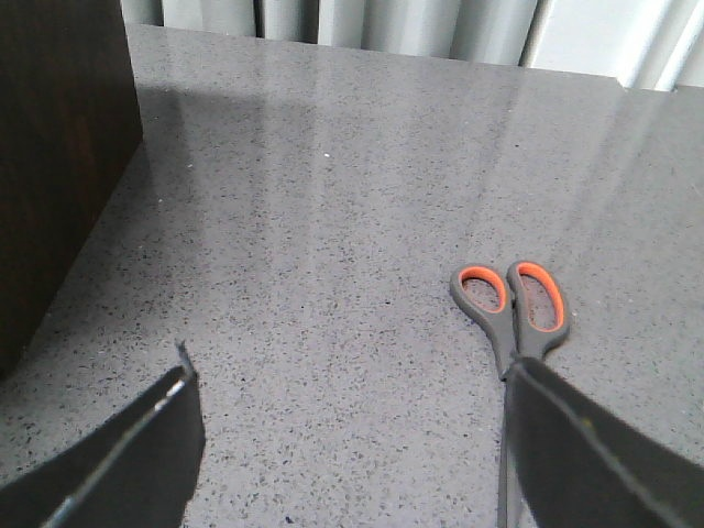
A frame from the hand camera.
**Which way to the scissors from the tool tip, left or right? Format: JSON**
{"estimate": "right"}

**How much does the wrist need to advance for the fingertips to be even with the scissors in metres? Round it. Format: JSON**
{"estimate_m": 0.21}

